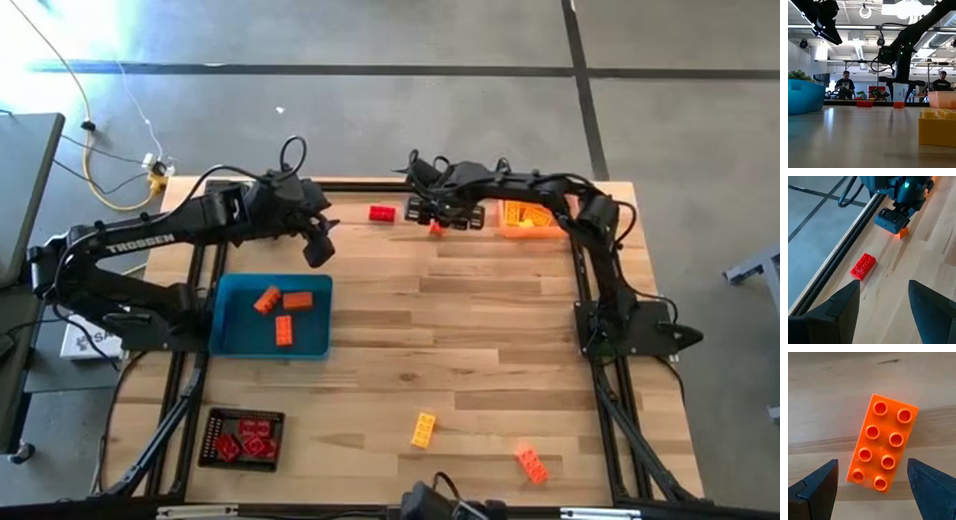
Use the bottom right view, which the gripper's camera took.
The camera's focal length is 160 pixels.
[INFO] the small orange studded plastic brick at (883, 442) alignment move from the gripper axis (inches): right: 0.2, up: 0.6
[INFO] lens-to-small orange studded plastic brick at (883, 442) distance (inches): 4.3
